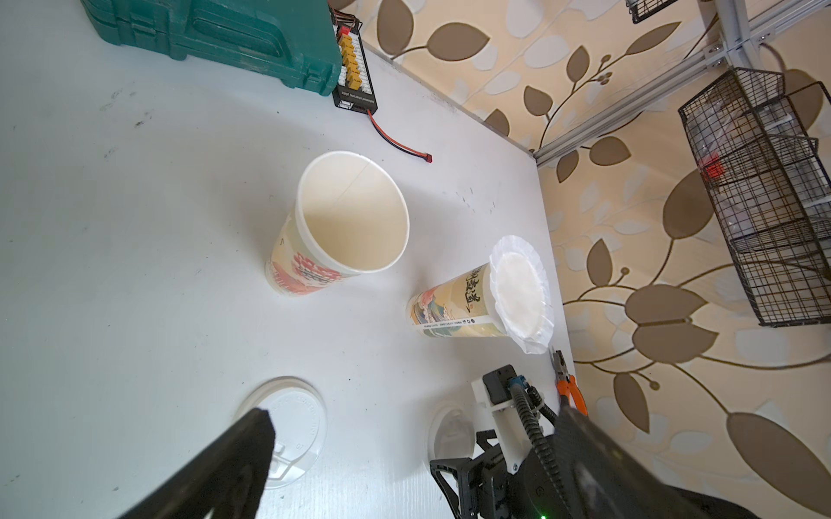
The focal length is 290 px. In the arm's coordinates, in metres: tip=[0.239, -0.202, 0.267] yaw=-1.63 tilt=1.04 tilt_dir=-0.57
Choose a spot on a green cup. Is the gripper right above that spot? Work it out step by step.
Green cup: at (454, 305)
Going straight down, the gripper lands at: (243, 398)
Offset right in the image ≈ 0.174 m
Offset up in the image ≈ 0.088 m
Image right, in the arm's axes = (cos(yaw), sin(yaw)) = (cos(-1.63), sin(-1.63)) = (-0.059, -0.998)
Image up, in the arm's axes = (-sin(yaw), cos(yaw)) = (0.998, -0.059)
Move = offset right × image right + offset up × image up = 0.174 × (-0.059, -0.998) + 0.088 × (0.998, -0.059) = (0.078, -0.179) m
New position = tip + move = (0.239, -0.202) + (0.078, -0.179) = (0.317, -0.381) m
Length of the move = √(0.078² + (-0.179)²) = 0.195 m
Lined up (within 0.02 m)? 0.195 ≥ 0.02, so no
